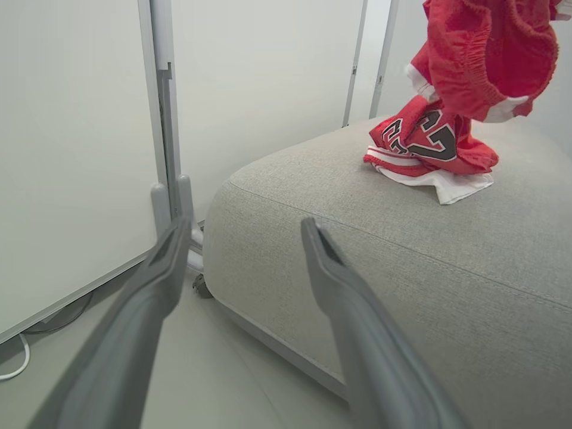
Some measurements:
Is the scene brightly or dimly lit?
The scene is brightly lit, with pale, fairly even light.
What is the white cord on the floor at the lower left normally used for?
A cord like that is normally used to carry power or a signal to a device.
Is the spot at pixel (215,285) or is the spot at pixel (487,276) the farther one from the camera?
the spot at pixel (215,285)
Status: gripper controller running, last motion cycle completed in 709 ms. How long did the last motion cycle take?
The last motion cycle took 709 ms.
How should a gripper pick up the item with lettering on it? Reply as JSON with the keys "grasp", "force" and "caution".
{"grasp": "pinch a raised fold of the fabric", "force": "gentle but firm", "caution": "avoid snagging the padded surface underneath"}
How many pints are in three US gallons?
There are 24 US pints in three US gallons.
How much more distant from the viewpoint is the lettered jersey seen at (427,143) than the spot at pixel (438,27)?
92 mm
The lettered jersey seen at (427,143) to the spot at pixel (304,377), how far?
446 mm
